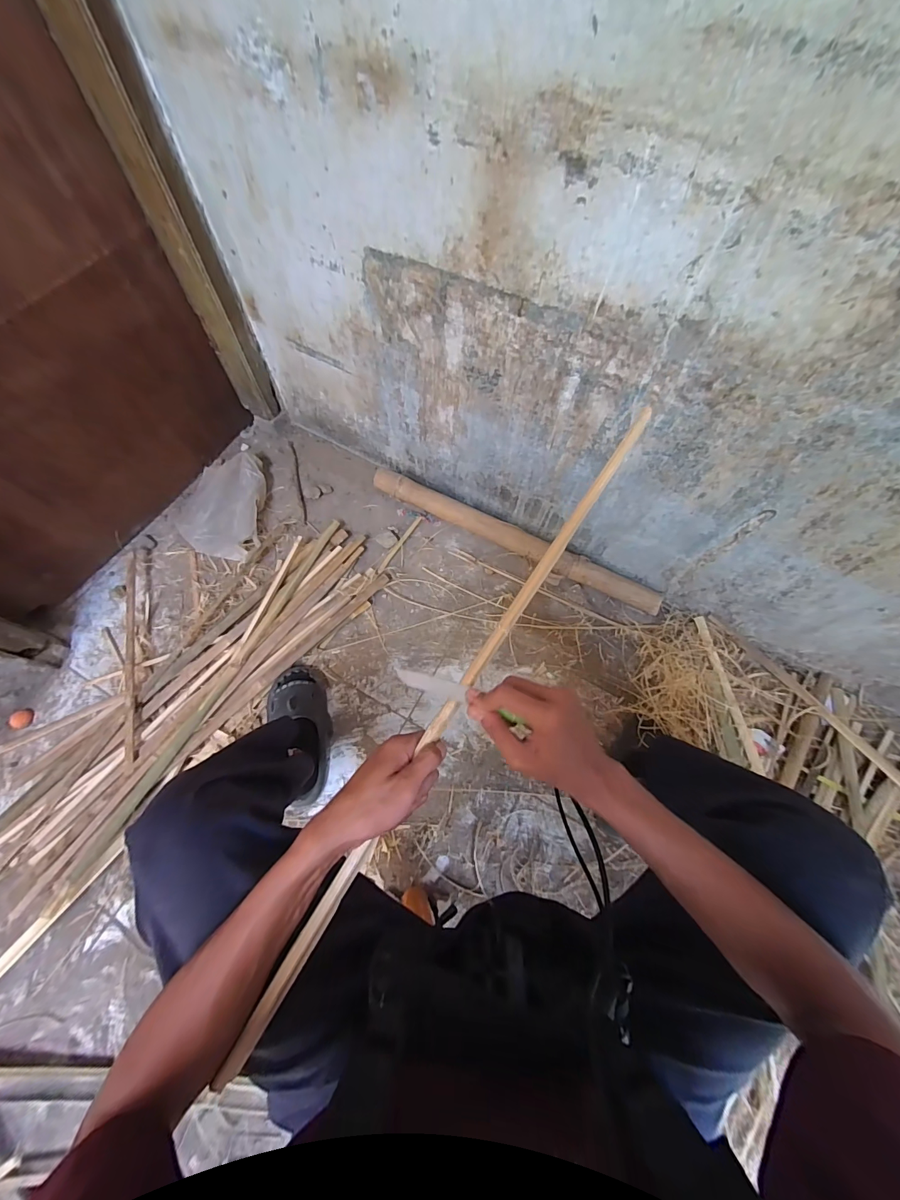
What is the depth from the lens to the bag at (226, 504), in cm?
112.2
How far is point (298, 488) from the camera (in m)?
1.208
